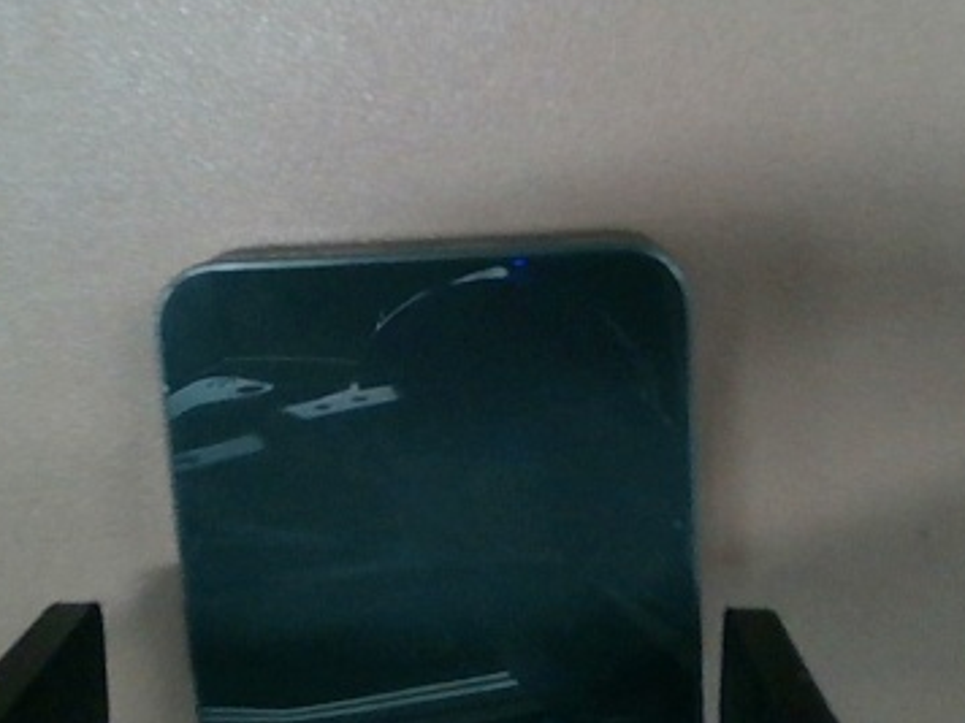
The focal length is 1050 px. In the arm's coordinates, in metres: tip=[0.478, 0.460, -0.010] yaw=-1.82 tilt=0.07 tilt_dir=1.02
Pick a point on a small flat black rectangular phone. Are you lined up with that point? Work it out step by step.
Small flat black rectangular phone: pixel (429, 532)
Going straight down, the gripper lands at: (423, 634)
Gap right in the image ≈ 0.004 m
Gap up in the image ≈ 0.023 m
Image right, in the arm's axes = (cos(yaw), sin(yaw)) = (cos(-1.82), sin(-1.82)) = (-0.247, -0.969)
Image up, in the arm's axes = (-sin(yaw), cos(yaw)) = (0.969, -0.247)
Move = gap right * image right + gap up * image up = 0.004 * (-0.247, -0.969) + 0.023 * (0.969, -0.247) = (0.021, -0.010) m
Target = tip + move = (0.478, 0.460) + (0.021, -0.010) = (0.499, 0.450) m
Length of the move = sqrt(0.021^2 + (-0.010)^2) = 0.023 m
Lined up (within 0.02 m)? 0.023 >= 0.02, so no
